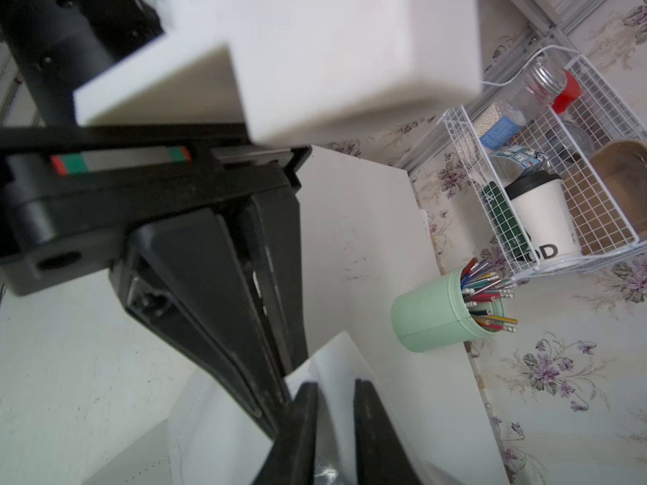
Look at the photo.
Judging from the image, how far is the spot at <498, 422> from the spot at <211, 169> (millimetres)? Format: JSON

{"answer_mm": 715}

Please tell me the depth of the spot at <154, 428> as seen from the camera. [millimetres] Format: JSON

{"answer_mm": 298}

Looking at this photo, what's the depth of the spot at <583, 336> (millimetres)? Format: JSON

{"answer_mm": 457}

